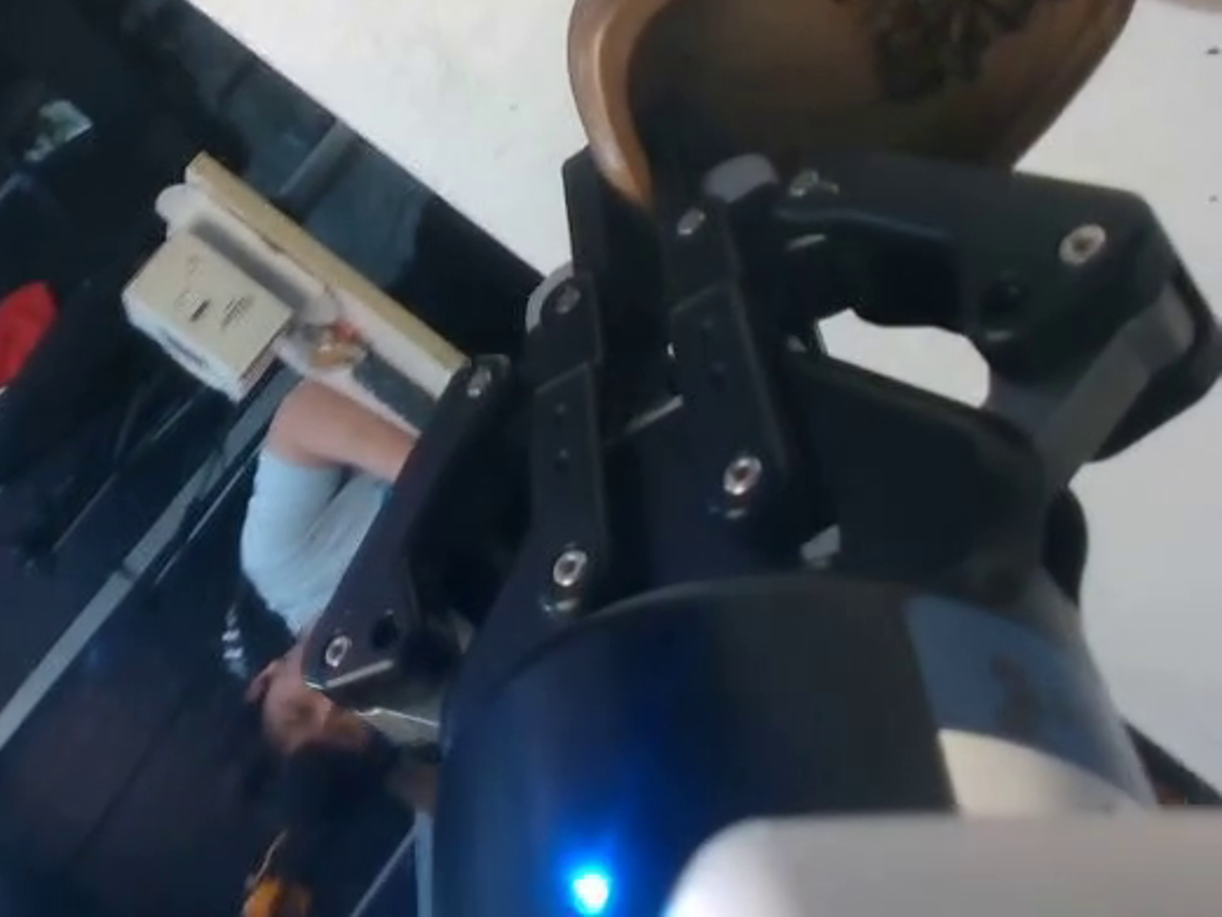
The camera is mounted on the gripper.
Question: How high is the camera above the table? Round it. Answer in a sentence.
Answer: The camera is at 27 cm.

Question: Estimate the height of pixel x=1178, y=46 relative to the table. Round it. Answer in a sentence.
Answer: Its height is 0 cm.

